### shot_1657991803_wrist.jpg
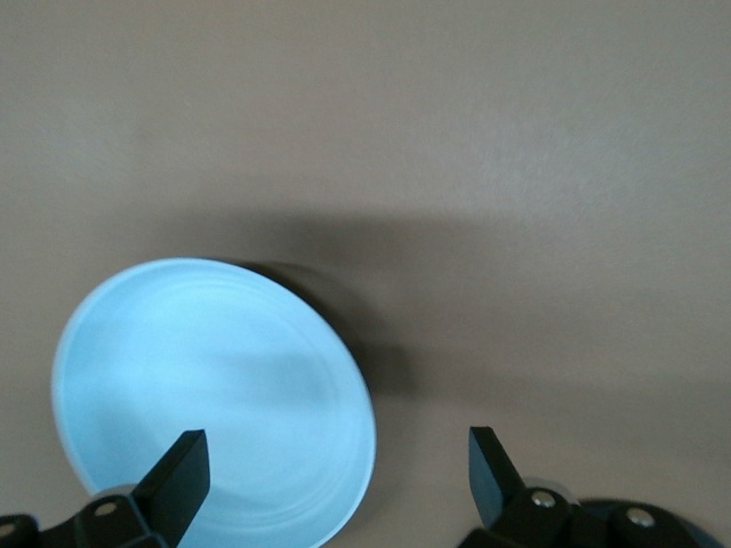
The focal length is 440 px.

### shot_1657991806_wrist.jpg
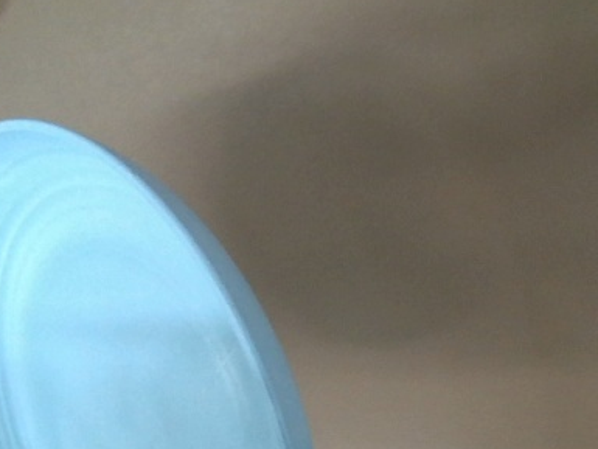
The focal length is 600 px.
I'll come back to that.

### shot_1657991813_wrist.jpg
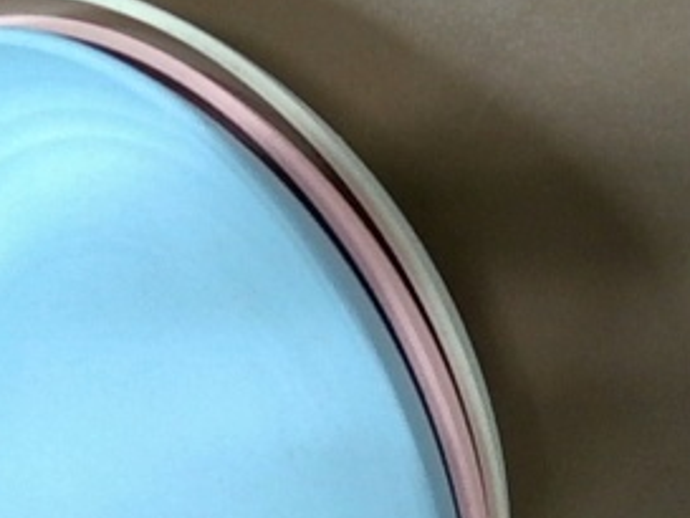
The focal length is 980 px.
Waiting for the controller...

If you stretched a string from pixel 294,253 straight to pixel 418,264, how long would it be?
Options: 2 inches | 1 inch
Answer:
1 inch
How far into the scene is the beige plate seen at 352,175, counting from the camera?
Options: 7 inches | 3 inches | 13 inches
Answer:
7 inches
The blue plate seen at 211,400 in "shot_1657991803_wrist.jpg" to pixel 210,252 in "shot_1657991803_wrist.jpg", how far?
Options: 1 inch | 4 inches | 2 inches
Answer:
4 inches
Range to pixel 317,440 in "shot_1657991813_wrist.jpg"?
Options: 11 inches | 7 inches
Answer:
7 inches
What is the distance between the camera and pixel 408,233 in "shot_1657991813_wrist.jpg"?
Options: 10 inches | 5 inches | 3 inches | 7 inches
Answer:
7 inches
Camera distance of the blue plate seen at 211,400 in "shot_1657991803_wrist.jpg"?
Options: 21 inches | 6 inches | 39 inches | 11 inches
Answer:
11 inches
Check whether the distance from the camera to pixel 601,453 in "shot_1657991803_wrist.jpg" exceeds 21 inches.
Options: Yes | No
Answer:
No
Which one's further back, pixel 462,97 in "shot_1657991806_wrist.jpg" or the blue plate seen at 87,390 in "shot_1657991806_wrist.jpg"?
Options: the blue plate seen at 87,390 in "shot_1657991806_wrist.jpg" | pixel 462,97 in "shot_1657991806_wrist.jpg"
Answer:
pixel 462,97 in "shot_1657991806_wrist.jpg"
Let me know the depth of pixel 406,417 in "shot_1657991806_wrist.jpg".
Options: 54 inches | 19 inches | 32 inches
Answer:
19 inches
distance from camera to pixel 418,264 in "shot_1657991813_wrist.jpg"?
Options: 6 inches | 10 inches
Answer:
6 inches
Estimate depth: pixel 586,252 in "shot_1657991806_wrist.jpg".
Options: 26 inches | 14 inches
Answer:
14 inches
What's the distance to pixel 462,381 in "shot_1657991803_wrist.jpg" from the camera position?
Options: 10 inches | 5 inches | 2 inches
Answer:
10 inches
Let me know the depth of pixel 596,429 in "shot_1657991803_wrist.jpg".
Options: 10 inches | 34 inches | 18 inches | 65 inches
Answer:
10 inches
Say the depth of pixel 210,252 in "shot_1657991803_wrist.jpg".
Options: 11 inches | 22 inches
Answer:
11 inches
